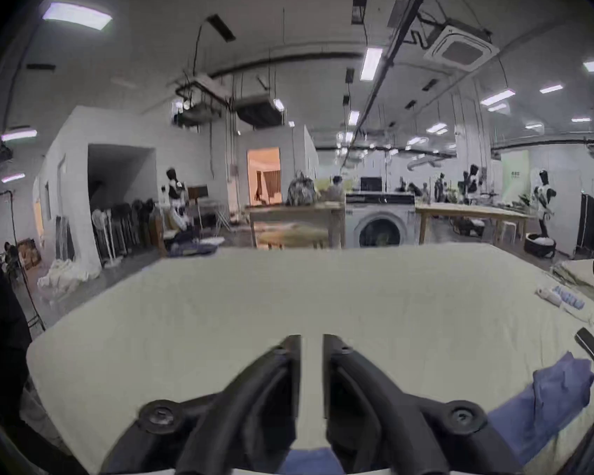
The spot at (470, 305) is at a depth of 41.0cm.
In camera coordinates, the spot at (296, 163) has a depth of 626.4cm.
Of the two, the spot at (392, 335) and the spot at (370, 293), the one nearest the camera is the spot at (392, 335).
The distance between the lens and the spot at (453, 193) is 517.7cm.
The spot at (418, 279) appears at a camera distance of 61.9cm.
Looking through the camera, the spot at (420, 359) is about 29.4cm away.
